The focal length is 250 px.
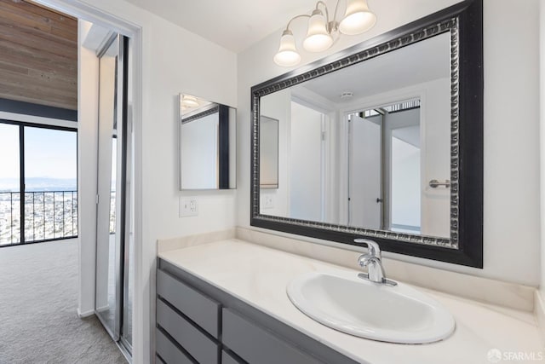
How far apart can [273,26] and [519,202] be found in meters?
1.48

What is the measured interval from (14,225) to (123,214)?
4.02 meters

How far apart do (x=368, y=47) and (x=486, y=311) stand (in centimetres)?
113

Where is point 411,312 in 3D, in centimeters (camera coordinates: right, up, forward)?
(48, -45, 86)

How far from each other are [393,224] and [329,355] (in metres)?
0.64

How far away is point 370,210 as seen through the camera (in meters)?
1.19

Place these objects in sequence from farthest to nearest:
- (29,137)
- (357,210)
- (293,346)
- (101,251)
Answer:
1. (29,137)
2. (101,251)
3. (357,210)
4. (293,346)

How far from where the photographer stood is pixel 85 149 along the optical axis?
2.16 metres

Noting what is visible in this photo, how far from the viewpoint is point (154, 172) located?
145 cm

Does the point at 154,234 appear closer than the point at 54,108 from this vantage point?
Yes

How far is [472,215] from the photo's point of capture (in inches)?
35.2

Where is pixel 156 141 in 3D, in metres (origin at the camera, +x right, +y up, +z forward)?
(-0.68, 0.24, 1.46)

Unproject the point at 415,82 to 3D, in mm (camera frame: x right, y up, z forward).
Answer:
(606, 421, 1053)

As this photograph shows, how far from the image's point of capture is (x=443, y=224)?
0.97 meters

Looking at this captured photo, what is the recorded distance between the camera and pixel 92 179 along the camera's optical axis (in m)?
2.20

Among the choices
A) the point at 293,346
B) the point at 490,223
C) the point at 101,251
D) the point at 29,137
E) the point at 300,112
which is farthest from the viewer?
the point at 29,137

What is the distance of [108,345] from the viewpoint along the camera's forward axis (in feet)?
5.98

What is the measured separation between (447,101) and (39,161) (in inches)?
230

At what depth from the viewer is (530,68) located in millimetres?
803

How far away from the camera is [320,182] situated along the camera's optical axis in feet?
4.64

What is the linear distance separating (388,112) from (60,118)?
18.4 feet

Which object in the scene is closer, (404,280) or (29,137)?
(404,280)
